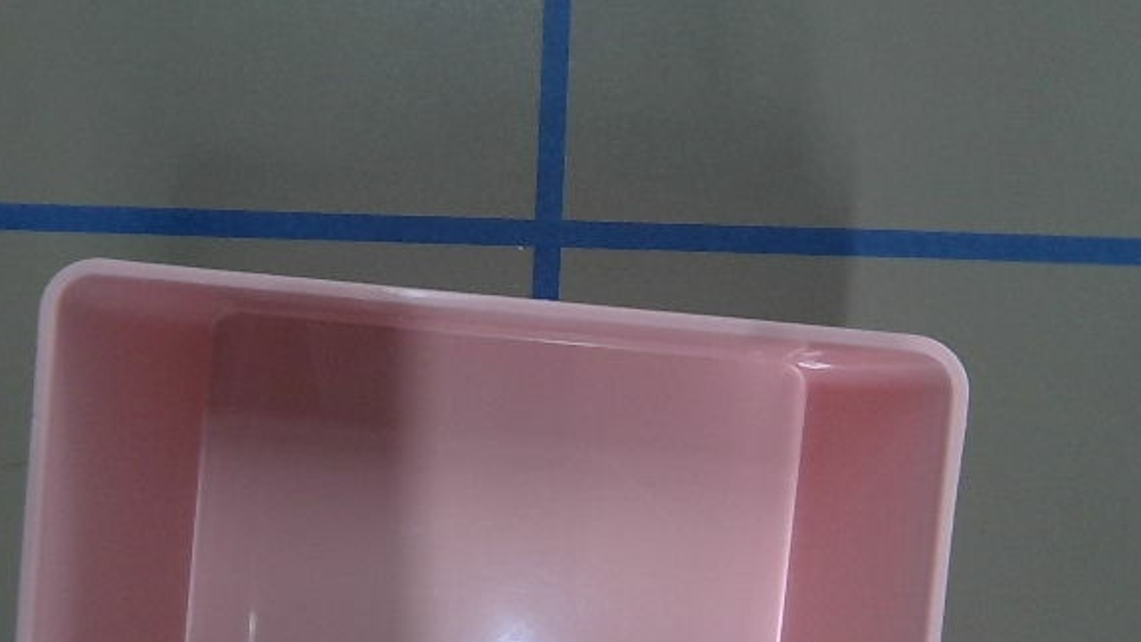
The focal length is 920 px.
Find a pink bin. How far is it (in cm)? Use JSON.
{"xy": [391, 561], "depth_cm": 34.1}
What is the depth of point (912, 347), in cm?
23.7
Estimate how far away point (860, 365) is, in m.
0.28
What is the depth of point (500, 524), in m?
0.34
